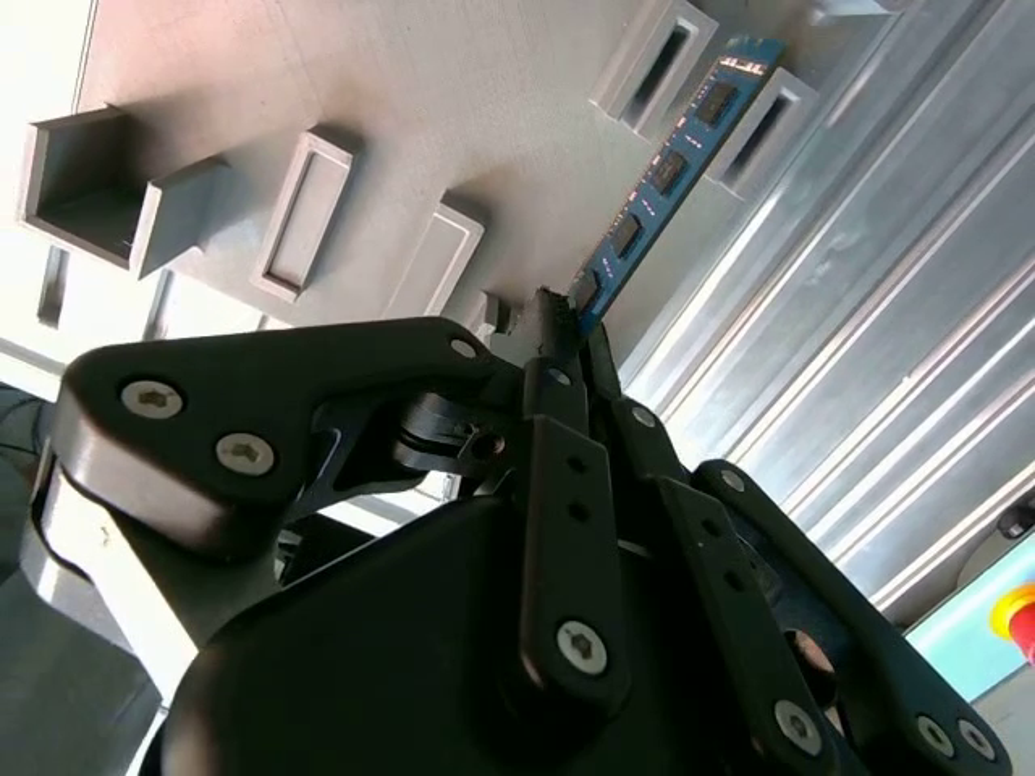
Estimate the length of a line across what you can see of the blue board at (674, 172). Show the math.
Physical span: about 7.4 cm
Edges: (579, 321), (761, 40)
Span in the image = sqrt((761 - 579)^2 + (321 - 40)^2) = 335 px
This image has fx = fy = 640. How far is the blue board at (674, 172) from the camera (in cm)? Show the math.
Depth = focal length * physical span / span in the image = 640 * 7.4 / 335 = 14.1 cm
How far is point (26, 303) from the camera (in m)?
0.25
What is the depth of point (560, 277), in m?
0.23
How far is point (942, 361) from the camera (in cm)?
25.3
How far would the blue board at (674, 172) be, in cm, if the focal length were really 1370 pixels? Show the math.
Depth = focal length * physical span / span in the image = 1370 * 7.4 / 335 = 30.3 cm
